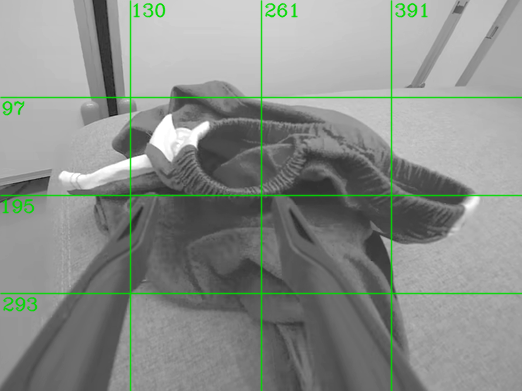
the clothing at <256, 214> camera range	15.9 cm
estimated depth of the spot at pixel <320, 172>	14.5 cm
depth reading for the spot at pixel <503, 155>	43.7 cm
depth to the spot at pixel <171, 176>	15.5 cm
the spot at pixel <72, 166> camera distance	29.3 cm
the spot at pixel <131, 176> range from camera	19.1 cm
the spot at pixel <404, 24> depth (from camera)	90.7 cm
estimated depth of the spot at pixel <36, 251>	54.5 cm
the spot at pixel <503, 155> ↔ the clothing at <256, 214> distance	44.4 cm
